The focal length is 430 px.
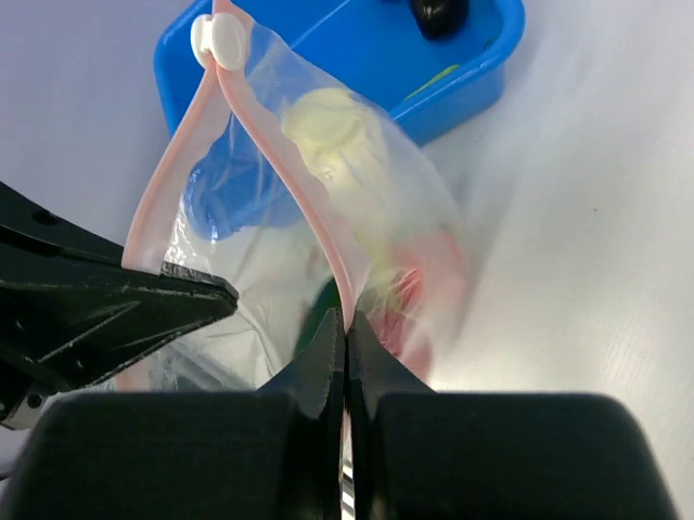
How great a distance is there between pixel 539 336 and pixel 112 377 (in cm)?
36.9

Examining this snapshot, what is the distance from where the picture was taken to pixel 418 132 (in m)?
0.439

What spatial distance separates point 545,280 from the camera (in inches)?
16.39

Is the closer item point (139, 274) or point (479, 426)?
point (479, 426)

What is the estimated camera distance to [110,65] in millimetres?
597

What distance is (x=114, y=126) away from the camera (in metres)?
0.634

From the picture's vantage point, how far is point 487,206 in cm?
45.2

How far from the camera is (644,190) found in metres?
0.385

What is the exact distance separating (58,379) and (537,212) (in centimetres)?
41.2

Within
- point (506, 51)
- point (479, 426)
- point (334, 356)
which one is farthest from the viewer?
point (506, 51)

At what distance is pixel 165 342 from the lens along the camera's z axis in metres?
0.185

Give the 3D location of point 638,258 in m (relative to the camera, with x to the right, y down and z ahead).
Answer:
(0.261, -0.006, 0.382)

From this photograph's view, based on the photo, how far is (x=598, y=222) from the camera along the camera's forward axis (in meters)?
0.400

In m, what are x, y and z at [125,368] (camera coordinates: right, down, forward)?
(-0.099, 0.046, 0.185)

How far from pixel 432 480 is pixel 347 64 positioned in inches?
23.44

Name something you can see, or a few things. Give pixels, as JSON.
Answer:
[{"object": "zipper", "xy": [284, 179]}]

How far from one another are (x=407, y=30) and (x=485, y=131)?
0.172 meters

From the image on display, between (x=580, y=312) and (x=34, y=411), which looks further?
(x=580, y=312)
